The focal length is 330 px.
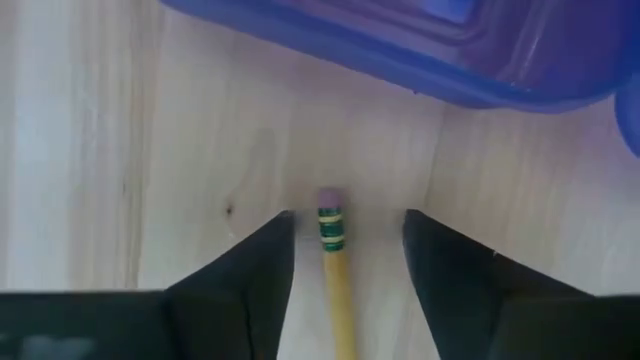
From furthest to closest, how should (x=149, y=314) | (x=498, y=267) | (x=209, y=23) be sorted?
(x=209, y=23)
(x=498, y=267)
(x=149, y=314)

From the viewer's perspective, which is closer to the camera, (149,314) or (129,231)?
(149,314)

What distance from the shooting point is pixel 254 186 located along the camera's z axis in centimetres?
10.1

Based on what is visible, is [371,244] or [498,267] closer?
[498,267]

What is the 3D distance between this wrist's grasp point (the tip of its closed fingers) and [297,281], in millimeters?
23

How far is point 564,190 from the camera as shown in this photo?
10.1 cm

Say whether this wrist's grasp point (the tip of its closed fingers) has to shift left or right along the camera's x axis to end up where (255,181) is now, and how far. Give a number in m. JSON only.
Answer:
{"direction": "left", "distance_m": 0.030}

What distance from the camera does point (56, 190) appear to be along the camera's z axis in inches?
4.02

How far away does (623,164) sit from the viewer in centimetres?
10.0

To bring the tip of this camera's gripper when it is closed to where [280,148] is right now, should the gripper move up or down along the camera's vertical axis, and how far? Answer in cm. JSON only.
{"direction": "up", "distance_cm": 2.8}

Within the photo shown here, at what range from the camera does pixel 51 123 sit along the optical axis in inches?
3.94

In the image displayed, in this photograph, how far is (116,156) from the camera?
10.1cm

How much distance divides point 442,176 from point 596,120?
5.0cm

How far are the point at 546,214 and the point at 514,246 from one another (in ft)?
0.05

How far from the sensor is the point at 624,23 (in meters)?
0.09

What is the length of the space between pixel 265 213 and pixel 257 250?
0.03 meters

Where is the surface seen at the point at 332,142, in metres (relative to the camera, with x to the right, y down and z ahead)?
(0.004, -0.011, 0.100)

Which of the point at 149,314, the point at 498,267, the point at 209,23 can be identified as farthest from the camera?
the point at 209,23

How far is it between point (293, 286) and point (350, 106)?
0.195 ft

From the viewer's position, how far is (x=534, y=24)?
9.6 cm

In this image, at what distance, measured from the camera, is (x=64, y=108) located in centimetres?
9.9

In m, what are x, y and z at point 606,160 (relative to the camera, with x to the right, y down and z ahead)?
(0.089, -0.006, 0.100)

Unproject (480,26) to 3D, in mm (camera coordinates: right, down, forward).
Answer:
(48, -45, 96)

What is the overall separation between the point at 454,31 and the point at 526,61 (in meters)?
0.02

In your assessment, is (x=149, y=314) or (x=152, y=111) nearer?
(x=149, y=314)

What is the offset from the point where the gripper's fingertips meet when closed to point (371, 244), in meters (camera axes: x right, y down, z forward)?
(0.006, 0.002, -0.006)
